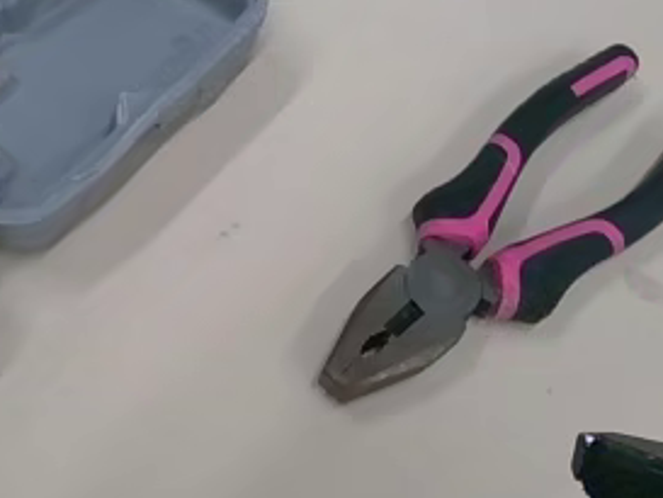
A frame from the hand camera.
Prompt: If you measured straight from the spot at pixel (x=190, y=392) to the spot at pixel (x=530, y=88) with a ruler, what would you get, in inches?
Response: 6.3 in

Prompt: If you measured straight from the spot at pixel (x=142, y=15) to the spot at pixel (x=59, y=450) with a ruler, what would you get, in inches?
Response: 5.9 in

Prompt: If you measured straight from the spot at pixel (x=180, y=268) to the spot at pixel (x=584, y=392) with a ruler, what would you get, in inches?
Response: 4.7 in

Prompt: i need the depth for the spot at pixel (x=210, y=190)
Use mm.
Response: 293 mm

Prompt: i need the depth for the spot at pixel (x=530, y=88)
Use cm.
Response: 33.8 cm

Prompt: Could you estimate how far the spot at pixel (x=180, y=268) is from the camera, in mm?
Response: 277 mm

